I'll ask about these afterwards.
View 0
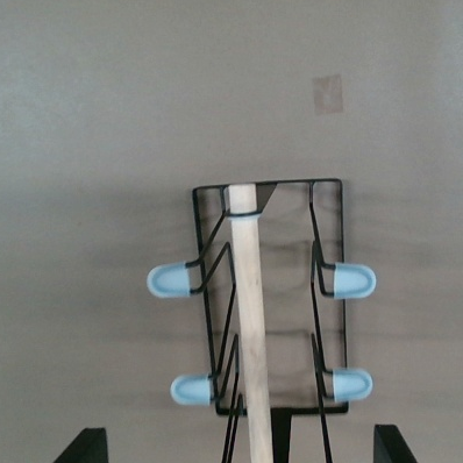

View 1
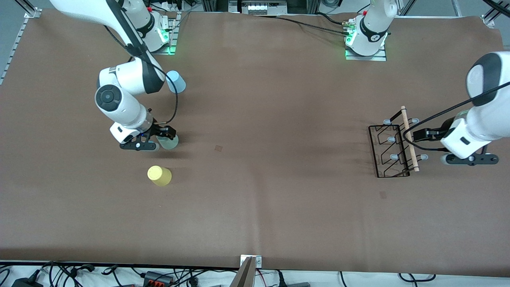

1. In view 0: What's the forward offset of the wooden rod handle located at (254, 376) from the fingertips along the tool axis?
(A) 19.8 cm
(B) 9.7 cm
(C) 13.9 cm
(B)
